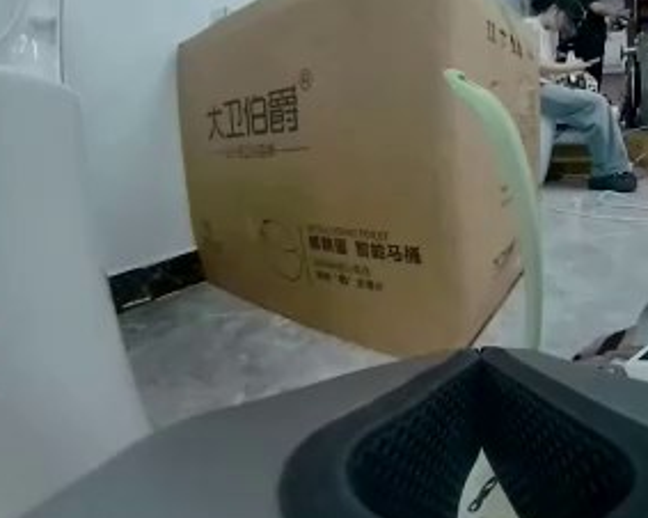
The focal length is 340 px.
[INFO] pixel (319, 207) depth value: 23.7 inches.
[INFO] farther from lens, pixel (557, 315) or pixel (552, 191): Pixel (552, 191).
[INFO] pixel (557, 51) depth estimate: 54.2 inches.
[INFO] farther-by pixel (253, 145) vs pixel (433, 26): 13.0 inches.
[INFO] sensor-to-pixel (321, 182) distance: 22.8 inches.
[INFO] range pixel (557, 51) to pixel (319, 207): 70.9 inches.
